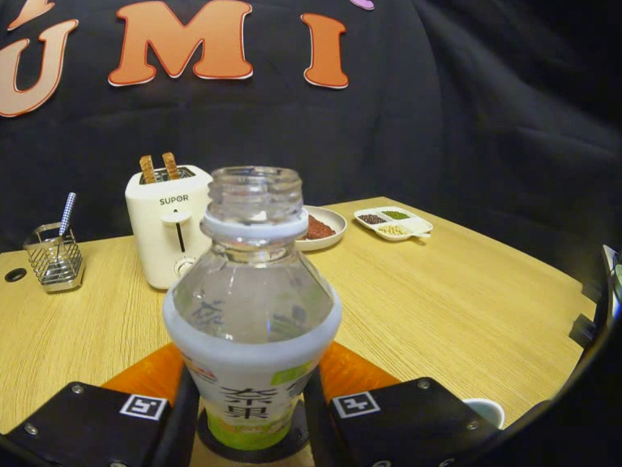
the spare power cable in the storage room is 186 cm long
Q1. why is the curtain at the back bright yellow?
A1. it's not yellow, it's black

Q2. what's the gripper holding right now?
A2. it's holding a clear plastic bottle with no cap on.

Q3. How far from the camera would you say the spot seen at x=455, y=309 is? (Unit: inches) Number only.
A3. 12.4

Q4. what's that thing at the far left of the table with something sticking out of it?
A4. a small metal wire basket

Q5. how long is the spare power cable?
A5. 186 cm

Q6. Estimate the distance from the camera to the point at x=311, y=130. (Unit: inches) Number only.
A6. 26.4

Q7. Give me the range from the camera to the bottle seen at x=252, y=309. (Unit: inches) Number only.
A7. 2.9

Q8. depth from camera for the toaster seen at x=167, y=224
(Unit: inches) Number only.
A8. 10.4

